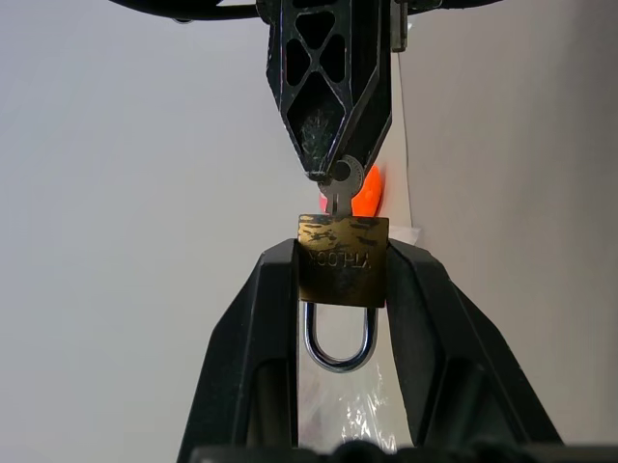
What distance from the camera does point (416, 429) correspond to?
0.231ft

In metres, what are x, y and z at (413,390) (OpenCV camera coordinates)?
(0.020, 0.030, 0.072)

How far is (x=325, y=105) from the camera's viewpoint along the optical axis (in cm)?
9.0

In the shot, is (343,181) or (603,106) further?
(603,106)

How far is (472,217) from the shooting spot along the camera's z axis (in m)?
0.272

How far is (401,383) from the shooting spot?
0.083 metres

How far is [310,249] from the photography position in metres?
0.097

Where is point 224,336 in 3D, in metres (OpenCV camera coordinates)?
(-0.015, 0.018, 0.067)

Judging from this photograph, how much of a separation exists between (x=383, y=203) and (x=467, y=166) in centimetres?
17.5

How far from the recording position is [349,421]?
0.905ft

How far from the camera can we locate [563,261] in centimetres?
18.6

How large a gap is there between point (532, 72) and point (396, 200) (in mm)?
201

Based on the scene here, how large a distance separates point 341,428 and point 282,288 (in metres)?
0.255

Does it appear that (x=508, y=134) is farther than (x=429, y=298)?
Yes

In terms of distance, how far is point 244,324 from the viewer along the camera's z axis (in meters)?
0.067

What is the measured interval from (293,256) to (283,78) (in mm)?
41

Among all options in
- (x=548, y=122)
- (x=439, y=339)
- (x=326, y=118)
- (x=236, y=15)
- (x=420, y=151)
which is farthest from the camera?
(x=420, y=151)

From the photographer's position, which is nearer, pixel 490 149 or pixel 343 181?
pixel 343 181

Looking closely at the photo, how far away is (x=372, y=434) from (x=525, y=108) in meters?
0.235

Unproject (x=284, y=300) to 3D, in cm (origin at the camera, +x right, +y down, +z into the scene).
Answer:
(-0.5, 1.2, 7.1)

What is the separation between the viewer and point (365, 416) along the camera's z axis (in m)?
0.259

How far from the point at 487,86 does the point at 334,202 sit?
10.29 inches

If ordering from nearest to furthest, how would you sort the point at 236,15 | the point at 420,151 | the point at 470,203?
the point at 236,15 < the point at 470,203 < the point at 420,151
